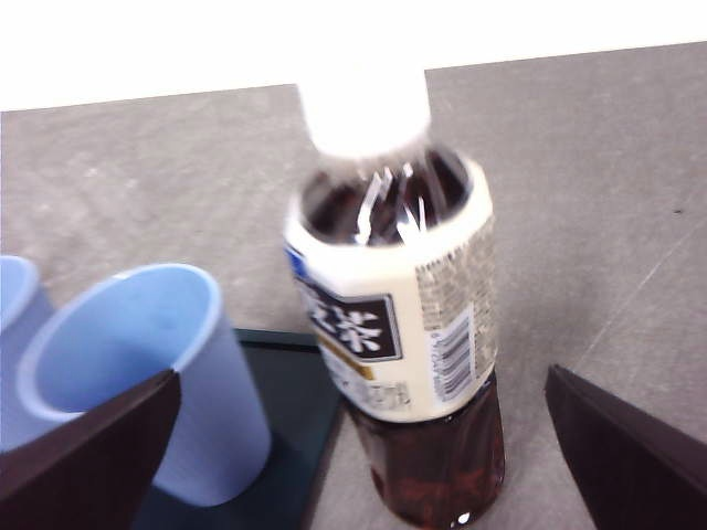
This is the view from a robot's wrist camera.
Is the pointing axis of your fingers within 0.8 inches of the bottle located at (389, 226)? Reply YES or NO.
NO.

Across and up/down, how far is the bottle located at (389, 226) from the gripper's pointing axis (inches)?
0.2 inches to the right, 1.4 inches up.

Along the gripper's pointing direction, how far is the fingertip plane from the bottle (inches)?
Approximately 0.5 inches.

